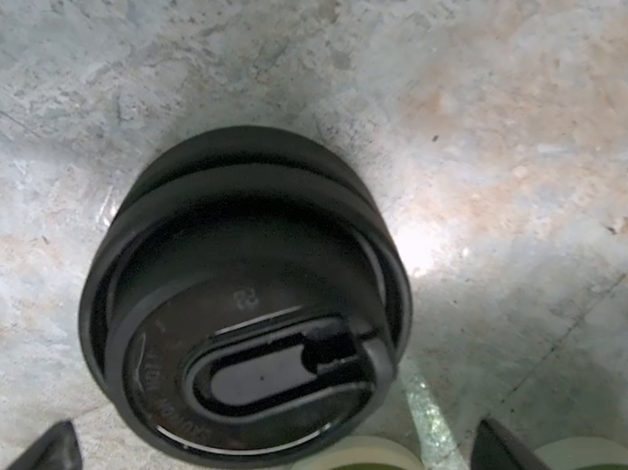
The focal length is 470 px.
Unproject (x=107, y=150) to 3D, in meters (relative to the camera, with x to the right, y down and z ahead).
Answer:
(-0.062, -0.024, 0.134)

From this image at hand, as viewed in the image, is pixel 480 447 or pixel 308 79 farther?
pixel 308 79

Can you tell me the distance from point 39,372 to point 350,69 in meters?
0.147

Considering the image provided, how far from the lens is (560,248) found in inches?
6.50

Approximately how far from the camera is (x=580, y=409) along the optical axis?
0.199m

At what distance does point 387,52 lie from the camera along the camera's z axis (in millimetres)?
130

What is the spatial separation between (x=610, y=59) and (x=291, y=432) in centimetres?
13.4

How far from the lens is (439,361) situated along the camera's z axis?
18.3cm

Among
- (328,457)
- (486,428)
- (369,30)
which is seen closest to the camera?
(486,428)

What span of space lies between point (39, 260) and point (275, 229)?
0.300 ft

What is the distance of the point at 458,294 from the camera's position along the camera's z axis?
0.170 m

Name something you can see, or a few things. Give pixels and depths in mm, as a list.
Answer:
- loose black lid (245, 305): 108 mm

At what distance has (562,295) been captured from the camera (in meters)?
0.174

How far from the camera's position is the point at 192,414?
0.407ft

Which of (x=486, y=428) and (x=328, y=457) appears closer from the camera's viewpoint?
(x=486, y=428)

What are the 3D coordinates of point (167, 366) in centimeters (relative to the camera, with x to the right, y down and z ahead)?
(-3.6, 2.9, 11.4)

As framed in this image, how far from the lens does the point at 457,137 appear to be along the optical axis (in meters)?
0.144

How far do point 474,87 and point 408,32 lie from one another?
2.6 centimetres
